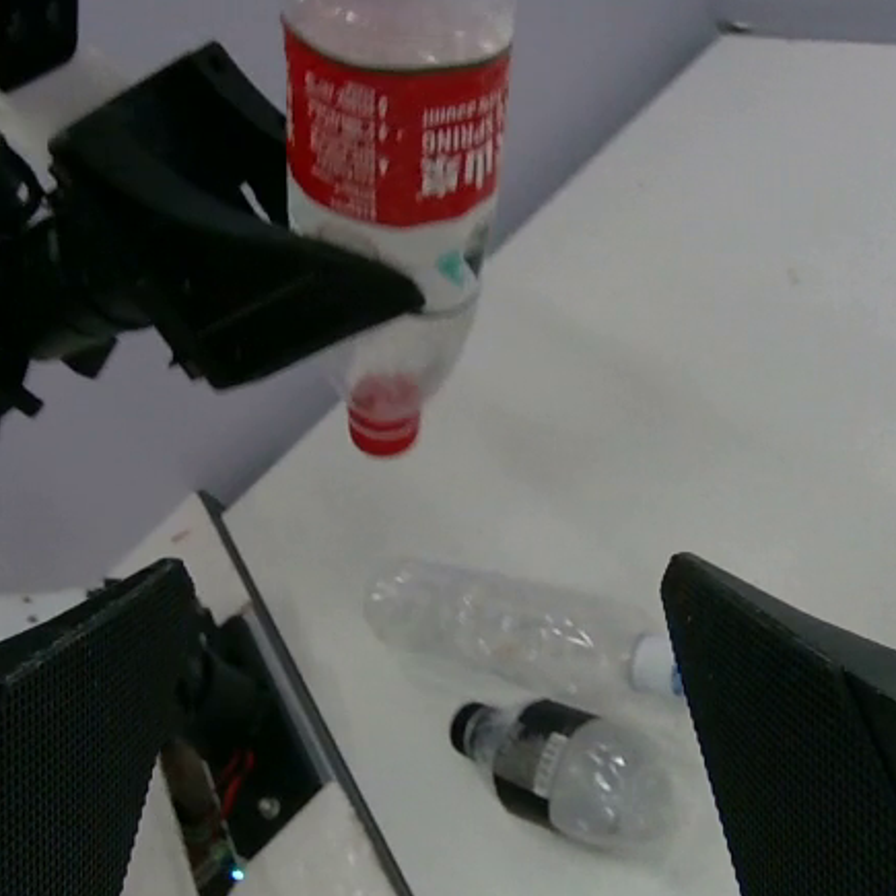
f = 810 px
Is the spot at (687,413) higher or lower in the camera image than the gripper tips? Higher.
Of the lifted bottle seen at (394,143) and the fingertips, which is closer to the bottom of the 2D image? The fingertips.
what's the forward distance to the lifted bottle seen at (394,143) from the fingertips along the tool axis 5.5 inches.
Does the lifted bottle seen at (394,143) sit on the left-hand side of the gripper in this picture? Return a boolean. True
